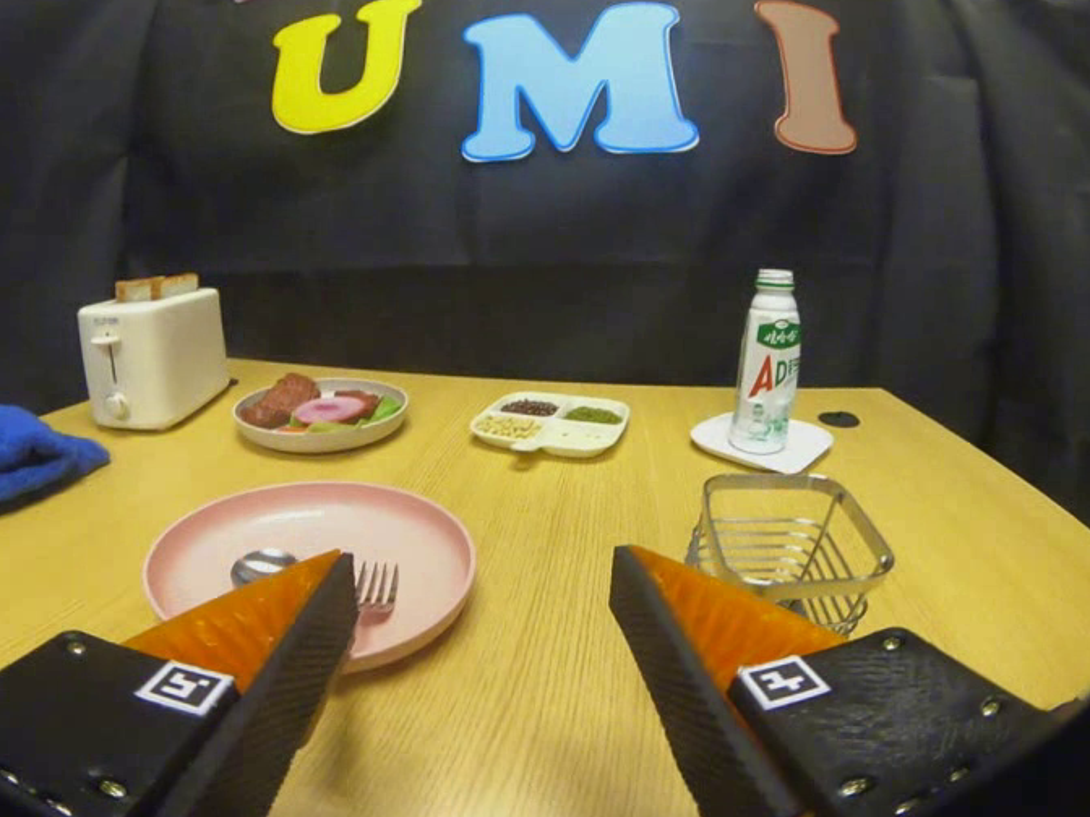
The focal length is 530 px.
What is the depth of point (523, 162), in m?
0.73
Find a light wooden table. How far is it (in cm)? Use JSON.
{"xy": [510, 699], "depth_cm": 19.9}
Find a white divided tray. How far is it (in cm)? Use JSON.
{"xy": [552, 422], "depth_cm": 55.9}
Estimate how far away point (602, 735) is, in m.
0.17
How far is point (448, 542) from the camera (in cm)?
33.0
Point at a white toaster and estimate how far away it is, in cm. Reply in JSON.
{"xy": [150, 355], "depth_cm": 51.6}
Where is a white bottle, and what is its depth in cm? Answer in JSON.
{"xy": [768, 360], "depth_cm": 43.6}
